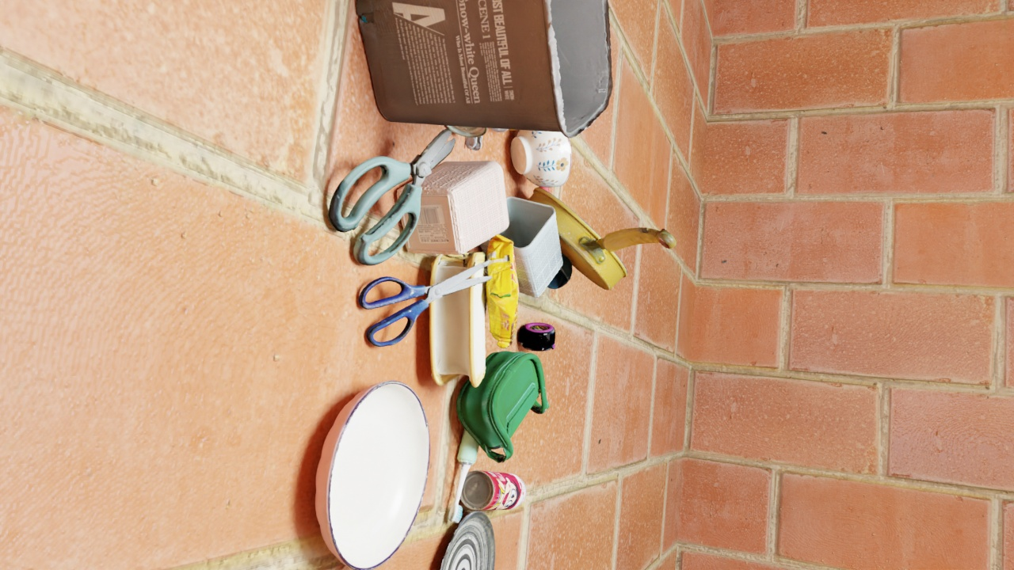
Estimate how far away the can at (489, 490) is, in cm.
104.2
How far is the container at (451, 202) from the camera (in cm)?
85.1
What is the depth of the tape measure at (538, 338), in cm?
117.2
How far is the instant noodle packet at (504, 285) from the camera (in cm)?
97.1
